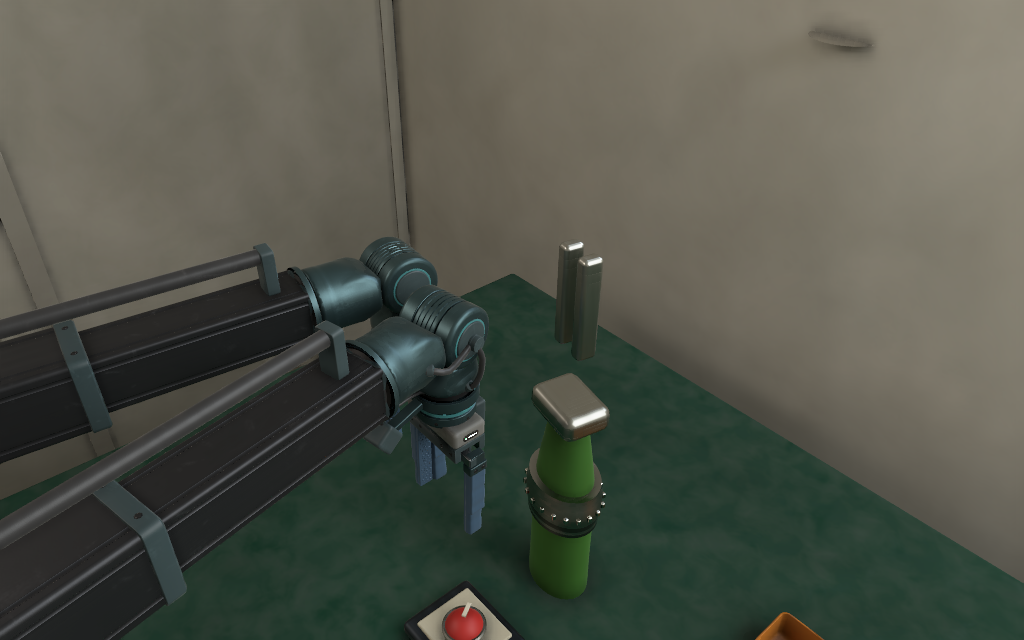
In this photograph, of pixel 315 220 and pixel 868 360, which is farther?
pixel 315 220

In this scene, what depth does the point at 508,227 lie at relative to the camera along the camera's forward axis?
7.417 feet

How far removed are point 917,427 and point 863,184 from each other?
48.4cm

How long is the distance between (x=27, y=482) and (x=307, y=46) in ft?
4.80

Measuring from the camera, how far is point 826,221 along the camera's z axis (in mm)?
1473

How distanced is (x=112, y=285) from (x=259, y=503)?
179.5 centimetres

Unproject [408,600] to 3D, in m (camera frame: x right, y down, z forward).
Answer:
(-0.143, 0.388, 1.069)

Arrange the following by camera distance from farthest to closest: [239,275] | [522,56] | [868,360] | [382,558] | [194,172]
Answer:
1. [239,275]
2. [194,172]
3. [522,56]
4. [868,360]
5. [382,558]

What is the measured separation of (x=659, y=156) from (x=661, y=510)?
0.85 meters

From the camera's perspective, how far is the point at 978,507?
4.767ft

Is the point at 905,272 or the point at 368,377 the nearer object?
the point at 368,377

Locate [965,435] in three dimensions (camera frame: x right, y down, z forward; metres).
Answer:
(0.833, 0.212, 1.419)

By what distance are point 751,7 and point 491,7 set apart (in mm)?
762

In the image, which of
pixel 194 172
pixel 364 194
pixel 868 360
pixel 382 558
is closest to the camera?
pixel 382 558

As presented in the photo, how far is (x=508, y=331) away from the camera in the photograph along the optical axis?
1.60 meters

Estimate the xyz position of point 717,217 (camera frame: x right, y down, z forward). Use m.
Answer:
(0.443, -0.221, 1.667)

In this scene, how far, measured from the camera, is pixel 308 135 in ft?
7.51

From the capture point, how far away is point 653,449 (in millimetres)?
1319

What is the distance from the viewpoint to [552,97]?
1918 millimetres

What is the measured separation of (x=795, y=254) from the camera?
1553 millimetres

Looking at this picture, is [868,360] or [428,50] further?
[428,50]

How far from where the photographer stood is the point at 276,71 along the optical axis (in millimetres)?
2139

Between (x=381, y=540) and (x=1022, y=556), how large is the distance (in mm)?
1170
